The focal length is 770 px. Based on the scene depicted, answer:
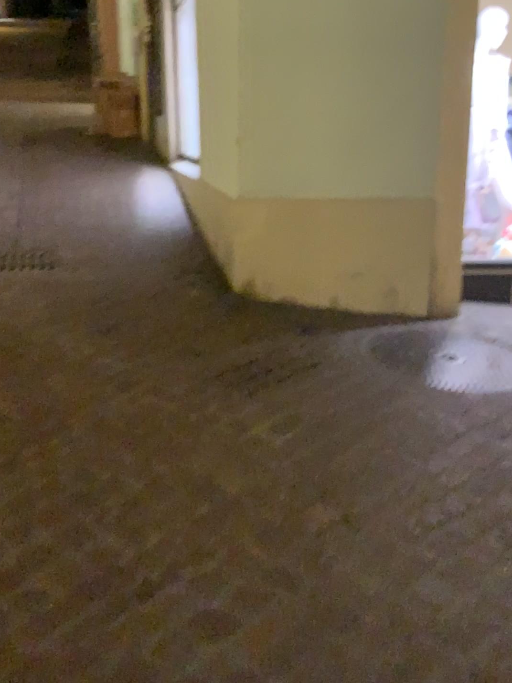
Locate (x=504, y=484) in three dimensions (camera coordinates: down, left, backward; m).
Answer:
(0.45, -0.79, -2.44)

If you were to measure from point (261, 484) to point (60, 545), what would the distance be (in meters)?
0.63

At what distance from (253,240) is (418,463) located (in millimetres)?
1788

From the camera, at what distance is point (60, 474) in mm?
2389

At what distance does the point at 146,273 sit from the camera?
4359 millimetres

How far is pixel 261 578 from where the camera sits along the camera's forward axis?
1979 mm

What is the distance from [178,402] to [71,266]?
1.85 meters

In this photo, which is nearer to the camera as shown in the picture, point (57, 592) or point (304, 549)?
point (57, 592)

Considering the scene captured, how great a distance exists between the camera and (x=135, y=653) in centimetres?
173

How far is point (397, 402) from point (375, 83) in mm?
1732

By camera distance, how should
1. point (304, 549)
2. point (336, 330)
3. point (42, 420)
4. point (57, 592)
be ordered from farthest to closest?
1. point (336, 330)
2. point (42, 420)
3. point (304, 549)
4. point (57, 592)

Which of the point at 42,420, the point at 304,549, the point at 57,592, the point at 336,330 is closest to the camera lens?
the point at 57,592

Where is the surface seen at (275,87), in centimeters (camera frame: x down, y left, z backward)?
(-128, -10, -381)

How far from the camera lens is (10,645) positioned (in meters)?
1.74

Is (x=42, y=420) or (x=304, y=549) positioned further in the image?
(x=42, y=420)

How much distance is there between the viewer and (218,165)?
445 cm

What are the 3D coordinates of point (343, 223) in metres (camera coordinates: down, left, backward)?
(-0.62, -0.46, -3.97)

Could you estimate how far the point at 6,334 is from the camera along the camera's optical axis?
11.2ft

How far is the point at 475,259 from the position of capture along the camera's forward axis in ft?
15.2

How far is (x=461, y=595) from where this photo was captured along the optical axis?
6.39ft

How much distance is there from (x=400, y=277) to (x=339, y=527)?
2112 millimetres

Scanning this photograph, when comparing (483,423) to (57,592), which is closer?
(57,592)

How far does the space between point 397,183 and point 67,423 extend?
217 centimetres
